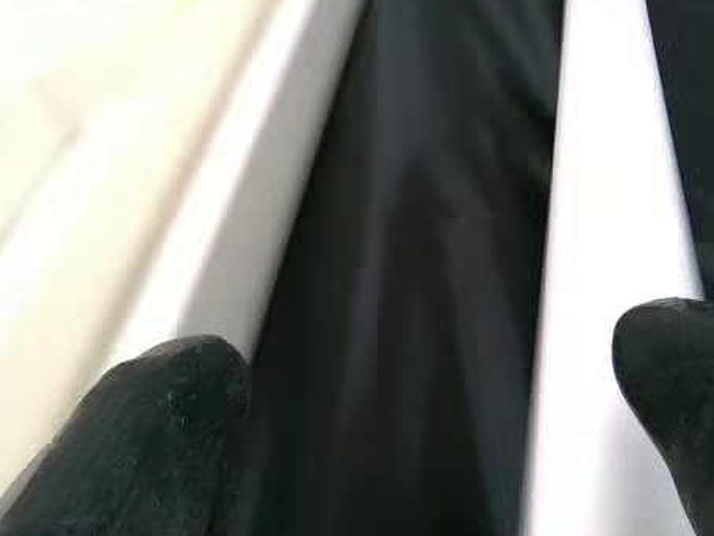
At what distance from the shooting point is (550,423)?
0.13 metres

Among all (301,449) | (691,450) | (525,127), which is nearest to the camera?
(691,450)

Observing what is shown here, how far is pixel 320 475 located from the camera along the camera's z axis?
0.480 ft

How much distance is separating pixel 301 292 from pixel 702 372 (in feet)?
0.42

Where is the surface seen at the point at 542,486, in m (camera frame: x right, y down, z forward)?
(0.037, 0.043, 0.123)

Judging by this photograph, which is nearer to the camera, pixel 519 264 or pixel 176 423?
pixel 176 423

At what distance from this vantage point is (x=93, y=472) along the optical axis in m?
0.06

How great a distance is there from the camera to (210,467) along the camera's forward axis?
8.6 cm

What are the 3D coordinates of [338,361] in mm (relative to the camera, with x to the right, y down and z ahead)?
(-5, 25, 171)

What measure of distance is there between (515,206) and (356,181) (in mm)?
57

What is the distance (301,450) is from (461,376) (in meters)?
0.04

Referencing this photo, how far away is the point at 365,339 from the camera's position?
0.17 m

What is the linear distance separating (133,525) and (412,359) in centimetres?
10.9

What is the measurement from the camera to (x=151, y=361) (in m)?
0.08

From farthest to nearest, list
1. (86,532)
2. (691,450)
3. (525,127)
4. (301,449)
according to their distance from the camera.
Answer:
1. (525,127)
2. (301,449)
3. (691,450)
4. (86,532)

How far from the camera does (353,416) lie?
0.16 m

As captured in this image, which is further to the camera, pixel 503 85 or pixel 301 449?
pixel 503 85

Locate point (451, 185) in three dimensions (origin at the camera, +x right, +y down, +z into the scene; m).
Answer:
(0.032, -0.028, 0.214)

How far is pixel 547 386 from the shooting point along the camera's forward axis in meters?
0.14

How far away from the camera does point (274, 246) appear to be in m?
0.20

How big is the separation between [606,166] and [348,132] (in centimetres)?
10.0

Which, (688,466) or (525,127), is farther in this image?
(525,127)

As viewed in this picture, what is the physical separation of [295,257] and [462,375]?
0.230 ft
